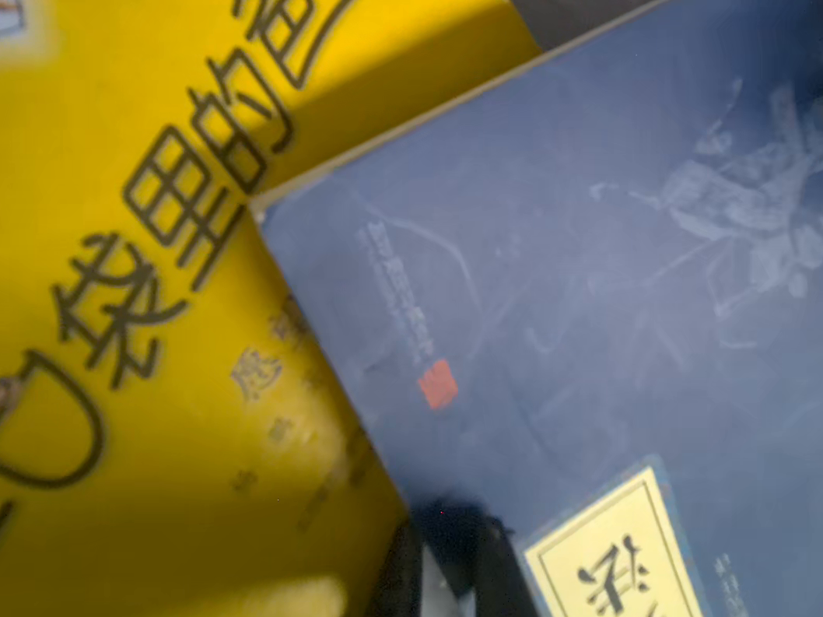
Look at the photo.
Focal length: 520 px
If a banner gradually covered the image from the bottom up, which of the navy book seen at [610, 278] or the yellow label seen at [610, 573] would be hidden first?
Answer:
The yellow label.
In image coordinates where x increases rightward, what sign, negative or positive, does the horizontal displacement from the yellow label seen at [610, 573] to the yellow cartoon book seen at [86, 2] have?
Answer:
Negative.
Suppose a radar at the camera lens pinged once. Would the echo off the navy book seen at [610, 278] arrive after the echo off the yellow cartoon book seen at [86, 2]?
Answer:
Yes.
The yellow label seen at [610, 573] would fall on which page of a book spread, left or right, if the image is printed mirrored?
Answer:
Left.
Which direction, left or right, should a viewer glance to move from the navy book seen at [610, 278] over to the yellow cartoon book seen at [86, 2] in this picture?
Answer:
Left.
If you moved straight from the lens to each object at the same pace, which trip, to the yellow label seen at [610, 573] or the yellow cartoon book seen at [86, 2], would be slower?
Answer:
The yellow label.
